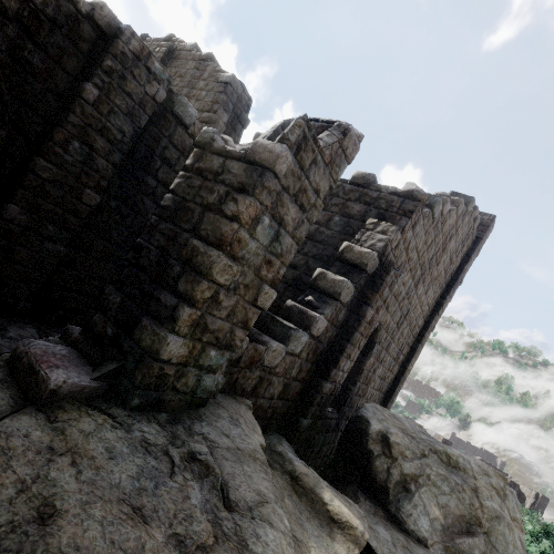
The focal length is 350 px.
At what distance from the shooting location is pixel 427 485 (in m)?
7.86

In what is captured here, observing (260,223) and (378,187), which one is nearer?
(260,223)

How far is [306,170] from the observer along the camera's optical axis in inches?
168

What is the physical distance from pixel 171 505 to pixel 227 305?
2.06m

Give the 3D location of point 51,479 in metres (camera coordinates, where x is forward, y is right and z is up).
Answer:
(2.31, -1.54, -1.38)

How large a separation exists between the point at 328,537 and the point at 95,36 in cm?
898

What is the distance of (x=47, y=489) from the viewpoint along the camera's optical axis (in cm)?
222

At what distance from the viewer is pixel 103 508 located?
2.28 metres

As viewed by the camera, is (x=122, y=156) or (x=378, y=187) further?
(x=378, y=187)

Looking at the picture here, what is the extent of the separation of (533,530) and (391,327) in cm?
2338

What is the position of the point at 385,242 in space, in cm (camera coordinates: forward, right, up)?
(834, 249, 80)

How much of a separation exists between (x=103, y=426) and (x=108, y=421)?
0.08m

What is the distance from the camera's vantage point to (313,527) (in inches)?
163

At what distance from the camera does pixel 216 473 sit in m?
3.23

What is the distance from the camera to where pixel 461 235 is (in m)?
14.7

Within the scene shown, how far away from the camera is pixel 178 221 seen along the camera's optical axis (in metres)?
4.12

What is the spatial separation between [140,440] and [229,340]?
1.56m

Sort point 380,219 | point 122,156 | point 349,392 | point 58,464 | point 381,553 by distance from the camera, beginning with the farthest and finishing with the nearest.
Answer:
point 349,392 > point 380,219 > point 122,156 > point 381,553 > point 58,464

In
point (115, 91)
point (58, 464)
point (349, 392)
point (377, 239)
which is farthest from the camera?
point (349, 392)

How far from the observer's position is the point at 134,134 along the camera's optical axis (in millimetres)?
7555

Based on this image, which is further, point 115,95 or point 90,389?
point 115,95

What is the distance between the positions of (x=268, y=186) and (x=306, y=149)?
696 millimetres

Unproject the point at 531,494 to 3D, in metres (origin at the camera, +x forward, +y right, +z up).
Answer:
(45.83, 32.52, -27.90)
